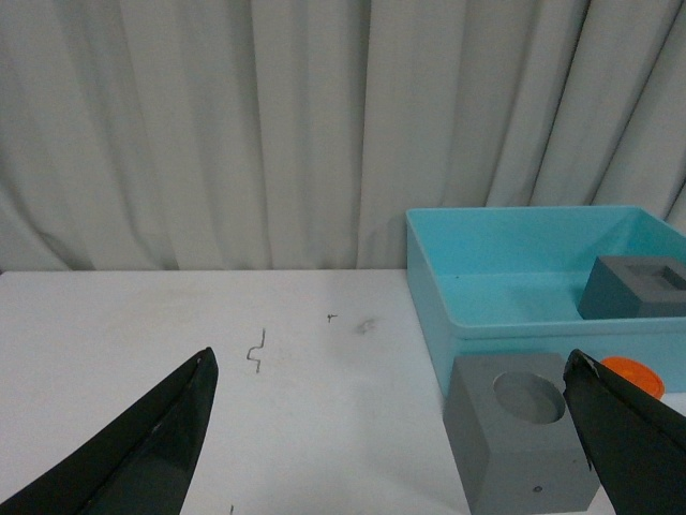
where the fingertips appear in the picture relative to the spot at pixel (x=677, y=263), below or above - below
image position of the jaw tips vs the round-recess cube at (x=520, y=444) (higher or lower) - higher
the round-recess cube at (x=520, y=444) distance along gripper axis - 0.107 metres
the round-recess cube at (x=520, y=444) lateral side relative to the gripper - right
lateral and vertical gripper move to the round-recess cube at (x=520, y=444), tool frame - right 0.109 metres, down 0.176 metres
